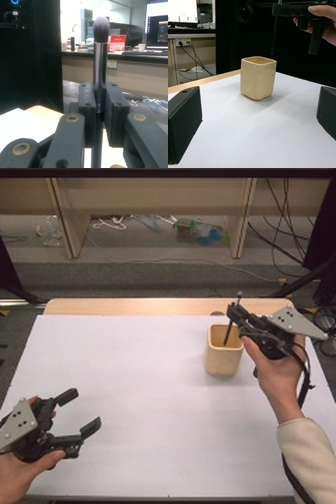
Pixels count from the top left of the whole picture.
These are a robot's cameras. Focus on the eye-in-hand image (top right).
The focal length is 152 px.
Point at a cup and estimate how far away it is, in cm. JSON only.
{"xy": [257, 78], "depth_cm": 40.6}
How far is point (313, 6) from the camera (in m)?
0.31
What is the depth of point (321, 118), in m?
0.10
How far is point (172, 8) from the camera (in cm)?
171.1
